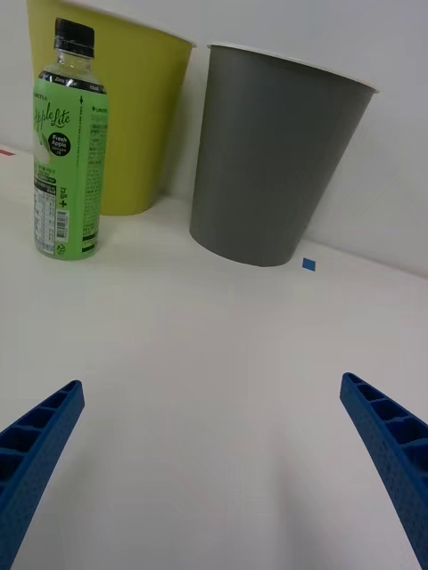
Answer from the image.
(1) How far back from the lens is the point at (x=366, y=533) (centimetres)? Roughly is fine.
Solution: 19 cm from the camera.
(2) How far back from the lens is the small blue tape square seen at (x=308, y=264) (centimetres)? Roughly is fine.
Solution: 51 cm from the camera.
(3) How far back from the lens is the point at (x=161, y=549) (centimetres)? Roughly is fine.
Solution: 16 cm from the camera.
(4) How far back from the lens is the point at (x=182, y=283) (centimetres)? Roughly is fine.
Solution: 38 cm from the camera.
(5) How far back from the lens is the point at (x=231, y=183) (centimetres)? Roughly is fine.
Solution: 41 cm from the camera.
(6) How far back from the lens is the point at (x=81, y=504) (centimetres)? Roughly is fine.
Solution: 17 cm from the camera.
